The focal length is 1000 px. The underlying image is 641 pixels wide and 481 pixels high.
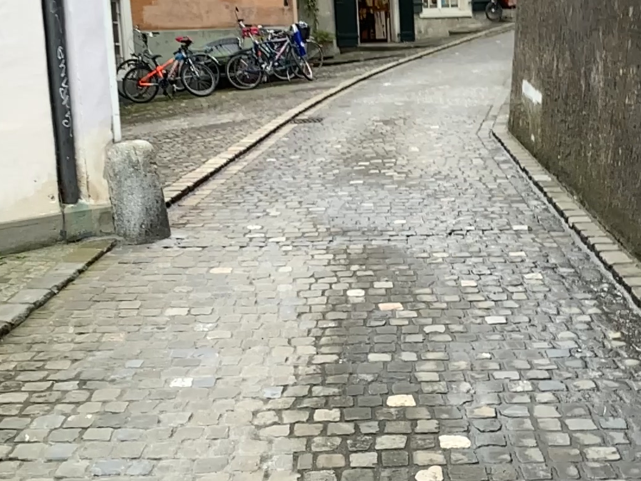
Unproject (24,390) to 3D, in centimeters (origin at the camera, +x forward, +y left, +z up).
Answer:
(359, 102, -52)

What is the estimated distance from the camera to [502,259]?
484 centimetres

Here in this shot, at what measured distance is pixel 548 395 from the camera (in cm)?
336

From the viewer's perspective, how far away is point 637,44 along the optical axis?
472cm

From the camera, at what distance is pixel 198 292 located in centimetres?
457

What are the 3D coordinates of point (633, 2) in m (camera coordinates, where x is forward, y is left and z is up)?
(4.79, -1.55, 1.18)

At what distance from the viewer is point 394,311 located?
4.22 meters

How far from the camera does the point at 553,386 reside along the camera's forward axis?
11.2ft

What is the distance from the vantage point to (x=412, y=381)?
3522mm

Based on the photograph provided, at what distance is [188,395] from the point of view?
350 cm

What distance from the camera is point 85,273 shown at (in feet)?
16.0
